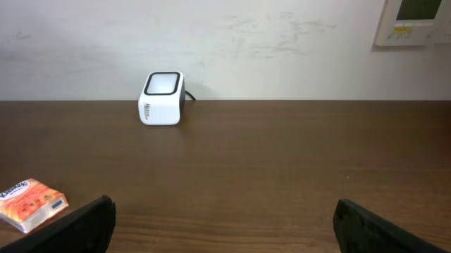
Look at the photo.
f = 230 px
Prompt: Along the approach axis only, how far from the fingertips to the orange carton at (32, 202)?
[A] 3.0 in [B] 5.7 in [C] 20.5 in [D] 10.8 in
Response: B

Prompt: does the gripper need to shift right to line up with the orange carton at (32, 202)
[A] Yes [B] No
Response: B

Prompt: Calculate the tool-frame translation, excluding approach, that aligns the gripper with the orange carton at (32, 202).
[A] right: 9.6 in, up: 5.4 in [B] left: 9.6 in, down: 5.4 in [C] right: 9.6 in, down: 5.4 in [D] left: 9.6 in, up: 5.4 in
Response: B

